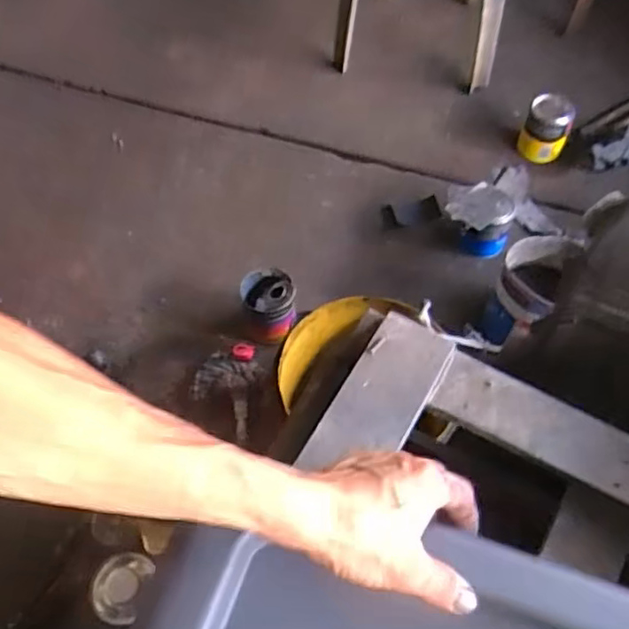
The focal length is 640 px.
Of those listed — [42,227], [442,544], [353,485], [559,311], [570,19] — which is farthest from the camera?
[570,19]

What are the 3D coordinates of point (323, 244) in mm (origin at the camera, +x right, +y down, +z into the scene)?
(20, -153, 1395)

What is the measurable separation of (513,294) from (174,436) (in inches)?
38.75

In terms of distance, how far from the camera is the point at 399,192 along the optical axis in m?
1.449

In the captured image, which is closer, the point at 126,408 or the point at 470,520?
the point at 126,408

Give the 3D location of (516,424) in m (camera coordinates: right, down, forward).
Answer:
(0.161, 0.088, 0.513)

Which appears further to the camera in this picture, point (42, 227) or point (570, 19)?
point (570, 19)

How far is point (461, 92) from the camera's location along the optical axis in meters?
1.667

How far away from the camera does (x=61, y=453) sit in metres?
0.303

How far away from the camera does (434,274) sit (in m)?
1.366

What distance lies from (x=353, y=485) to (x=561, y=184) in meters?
1.338

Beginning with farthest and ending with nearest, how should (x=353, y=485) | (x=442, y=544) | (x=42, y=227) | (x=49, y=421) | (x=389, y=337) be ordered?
(x=42, y=227)
(x=389, y=337)
(x=442, y=544)
(x=353, y=485)
(x=49, y=421)

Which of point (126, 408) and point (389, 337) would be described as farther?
point (389, 337)

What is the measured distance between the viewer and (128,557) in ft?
3.118

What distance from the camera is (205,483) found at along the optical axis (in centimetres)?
32.5

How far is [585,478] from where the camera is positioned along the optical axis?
49.7 centimetres

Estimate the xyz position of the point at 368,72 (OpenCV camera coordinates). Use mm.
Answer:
(152, -688, 1826)

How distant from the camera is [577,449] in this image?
507mm

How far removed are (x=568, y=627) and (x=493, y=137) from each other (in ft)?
4.279

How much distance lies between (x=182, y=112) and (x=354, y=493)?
1459mm

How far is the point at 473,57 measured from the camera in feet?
5.363

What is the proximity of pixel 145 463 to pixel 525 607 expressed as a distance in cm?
24.6

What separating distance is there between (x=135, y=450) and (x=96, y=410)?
1.08 inches
